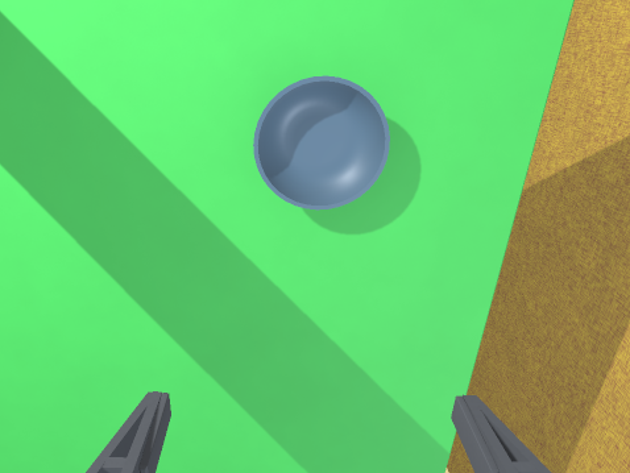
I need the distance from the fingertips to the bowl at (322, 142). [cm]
20.6 centimeters.
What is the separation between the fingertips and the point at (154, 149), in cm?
22.7 centimeters.
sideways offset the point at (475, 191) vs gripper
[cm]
Right by 13.4 centimeters.
